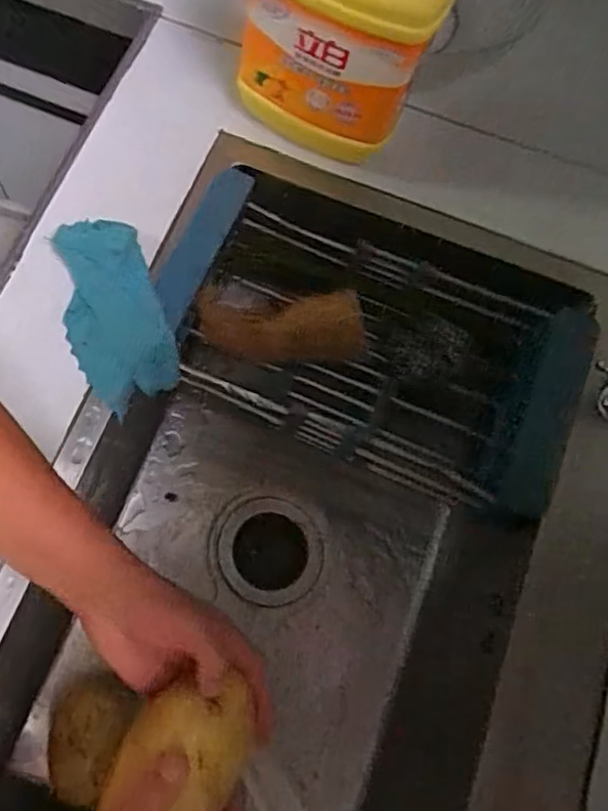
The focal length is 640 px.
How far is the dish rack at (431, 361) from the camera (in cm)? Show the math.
Edge pixels: (162, 268), (574, 417)
Real size ≈ 41.7 cm
Size in pixels = sqrt((574 - 162)^2 + (417 - 268)^2) = 438 px
Depth = focal length * real size / size in pixels = 640 * 41.7 / 438 = 60.9 cm
